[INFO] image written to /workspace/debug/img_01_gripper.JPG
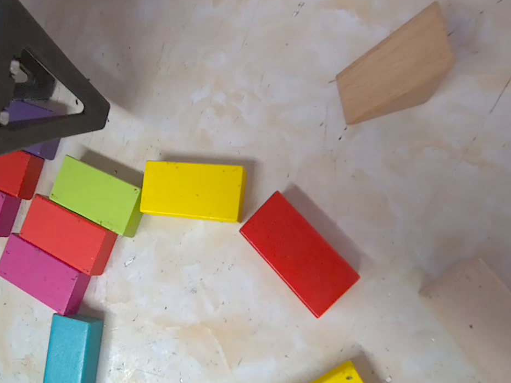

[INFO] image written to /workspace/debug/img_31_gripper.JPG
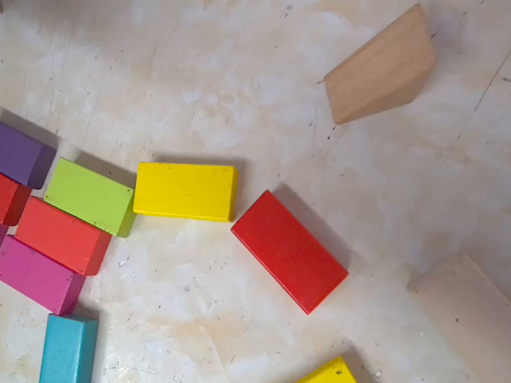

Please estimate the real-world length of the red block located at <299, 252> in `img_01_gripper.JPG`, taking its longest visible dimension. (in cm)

6.1 centimetres

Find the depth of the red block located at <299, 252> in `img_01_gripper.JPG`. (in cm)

19.8 centimetres

